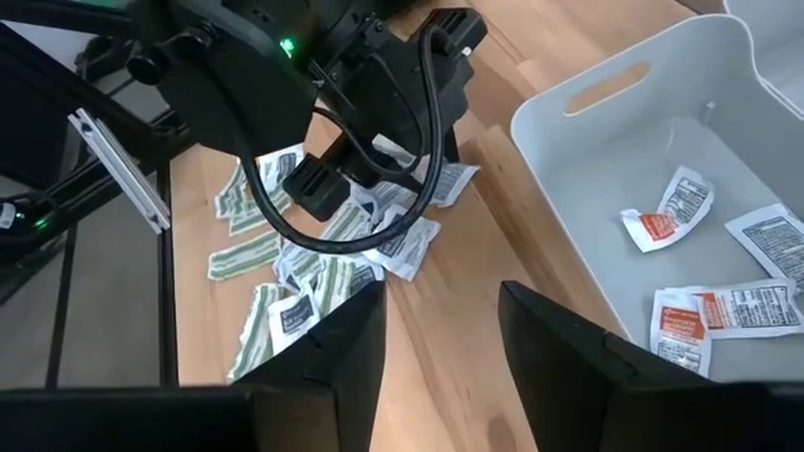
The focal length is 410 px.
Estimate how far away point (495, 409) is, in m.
0.26
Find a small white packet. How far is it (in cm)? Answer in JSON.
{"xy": [769, 230], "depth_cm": 23.8}
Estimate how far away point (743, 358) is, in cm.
21.8
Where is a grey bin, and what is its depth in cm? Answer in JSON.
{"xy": [699, 118], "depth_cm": 27.8}
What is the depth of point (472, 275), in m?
0.30
